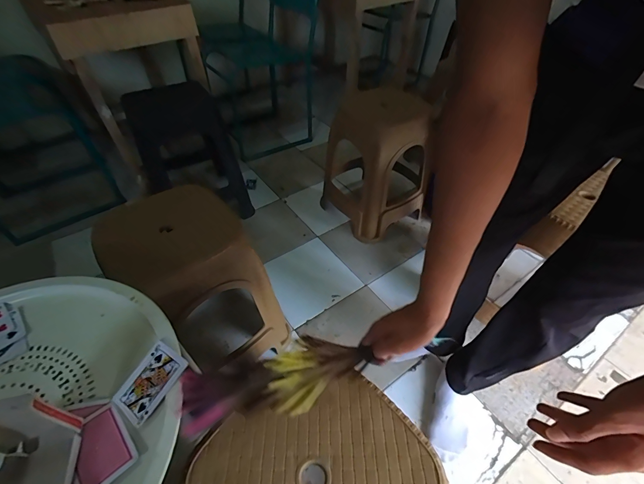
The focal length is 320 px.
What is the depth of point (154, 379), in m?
0.403
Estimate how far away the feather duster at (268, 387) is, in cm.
42.3
